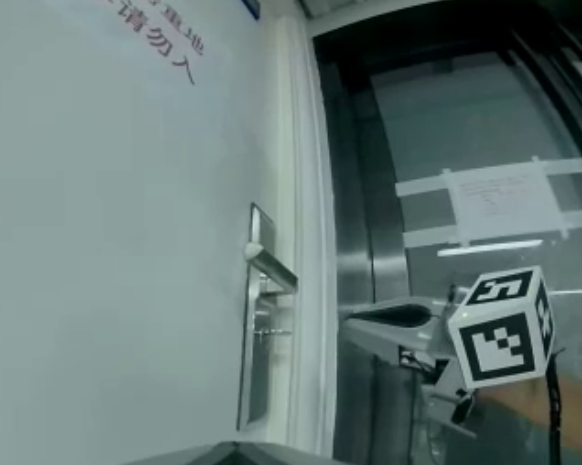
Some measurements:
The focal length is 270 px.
[request] Could you estimate how far the point at (x=216, y=352) is from the camera? Reply in plain English.
[reply] 28.4 cm or so.
[request] Along the viewing direction, how far away is the point at (x=160, y=196)? Reply in plain English.
[reply] Its depth is about 25.9 cm.
[request] In this picture, how far from the camera is the point at (x=237, y=374)? Reply in plain English.
[reply] I'd say 31.0 cm.
[request] Looking at this photo, what's the depth of the point at (x=90, y=222)? Reply in plain English.
[reply] 18.2 cm from the camera.
[request] Camera distance of the point at (x=125, y=401)? Reply in plain English.
[reply] It's roughly 16.3 cm from the lens.
[request] Tell me whether the point at (x=291, y=385) is closer to the camera than the point at (x=412, y=238).
[reply] Yes.
[request] I need the actual distance from the point at (x=216, y=352) to the point at (x=237, y=374), not the on-screen one. Reply in plain English.
[reply] My estimate is 5.3 cm.
